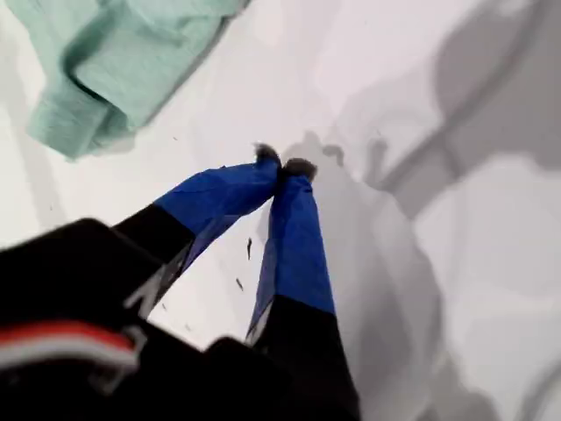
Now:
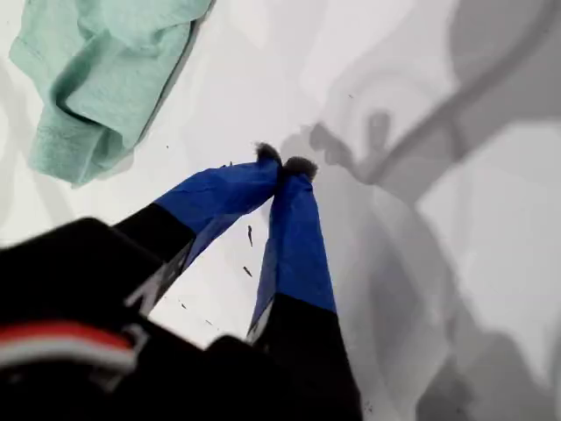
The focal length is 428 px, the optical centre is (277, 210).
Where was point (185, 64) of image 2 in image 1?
[208, 58]
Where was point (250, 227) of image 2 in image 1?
[250, 240]
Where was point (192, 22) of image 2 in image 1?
[223, 17]
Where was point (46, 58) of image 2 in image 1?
[51, 13]
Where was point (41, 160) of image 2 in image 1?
[43, 129]
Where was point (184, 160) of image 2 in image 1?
[192, 155]
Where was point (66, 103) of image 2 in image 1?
[76, 73]
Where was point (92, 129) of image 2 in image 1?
[98, 105]
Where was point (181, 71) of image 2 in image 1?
[202, 64]
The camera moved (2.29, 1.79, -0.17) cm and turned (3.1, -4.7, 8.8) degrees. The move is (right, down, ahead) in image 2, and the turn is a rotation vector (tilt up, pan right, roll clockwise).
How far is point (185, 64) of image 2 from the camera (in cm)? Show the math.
In image 1: (208, 58)
Lens distortion: small
Without the rotation = (208, 58) rotated by (-3.1, 4.7, -8.8) degrees = (224, 94)
Parallax in x = 224 - 185 = 39 px
Pixels from centre = 224 - 277 = -53 px
Depth = (focal length × move right - pixels from centre × move ahead) / parallax = (428 × 2.29 - (-53) × (-0.17)) / 39 = (980.12 - 9.01) / 39 = 971.11 / 39 = 24.9 cm
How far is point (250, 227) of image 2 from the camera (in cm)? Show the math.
In image 1: (250, 240)
Lens distortion: small
Without the rotation = (250, 240) rotated by (-3.1, 4.7, -8.8) degrees = (292, 264)
Parallax in x = 292 - 250 = 42 px
Pixels from centre = 292 - 277 = 15 px
Depth = (focal length × move right - pixels from centre × move ahead) / parallax = (428 × 2.29 - 15 × (-0.17)) / 42 = (980.12 - (-2.55)) / 42 = 982.67 / 42 = 23.4 cm
